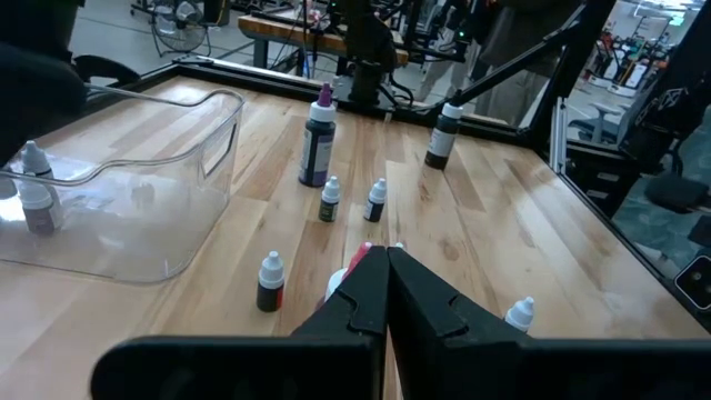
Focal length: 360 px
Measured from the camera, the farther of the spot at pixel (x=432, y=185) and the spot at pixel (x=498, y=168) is the spot at pixel (x=498, y=168).
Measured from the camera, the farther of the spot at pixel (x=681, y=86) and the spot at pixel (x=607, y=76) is the spot at pixel (x=607, y=76).
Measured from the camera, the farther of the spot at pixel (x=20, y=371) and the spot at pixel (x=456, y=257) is the spot at pixel (x=456, y=257).
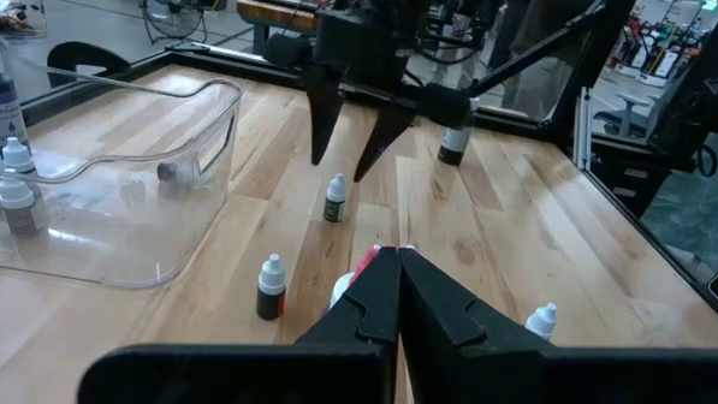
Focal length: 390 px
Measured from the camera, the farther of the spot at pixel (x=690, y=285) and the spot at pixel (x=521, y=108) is the spot at pixel (x=521, y=108).
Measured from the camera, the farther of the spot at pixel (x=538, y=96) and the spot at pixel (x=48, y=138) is the spot at pixel (x=538, y=96).
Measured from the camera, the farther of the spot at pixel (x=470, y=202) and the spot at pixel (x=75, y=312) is the spot at pixel (x=470, y=202).
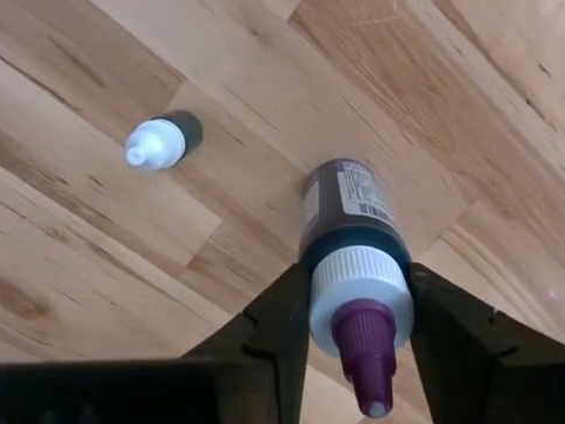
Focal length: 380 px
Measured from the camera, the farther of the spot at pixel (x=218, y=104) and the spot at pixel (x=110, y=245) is the spot at pixel (x=110, y=245).
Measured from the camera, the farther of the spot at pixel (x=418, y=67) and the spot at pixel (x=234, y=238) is the spot at pixel (x=234, y=238).
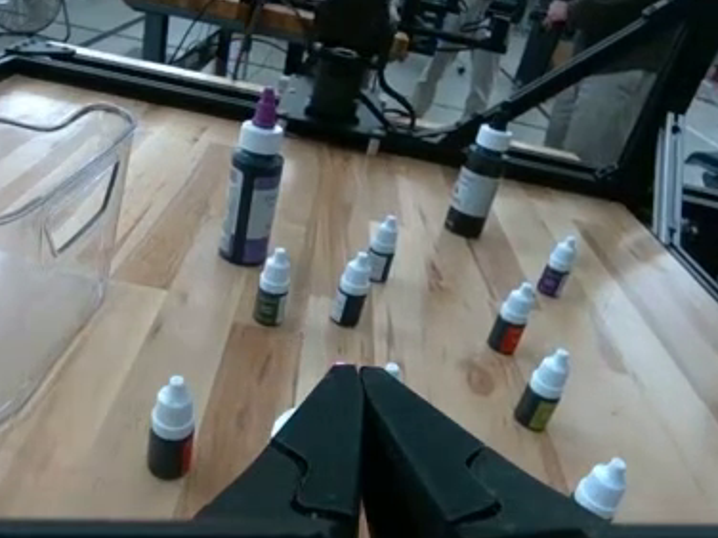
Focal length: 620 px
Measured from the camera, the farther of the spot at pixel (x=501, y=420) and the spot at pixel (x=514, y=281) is the spot at pixel (x=514, y=281).
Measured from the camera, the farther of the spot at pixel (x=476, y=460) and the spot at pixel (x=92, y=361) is the spot at pixel (x=92, y=361).
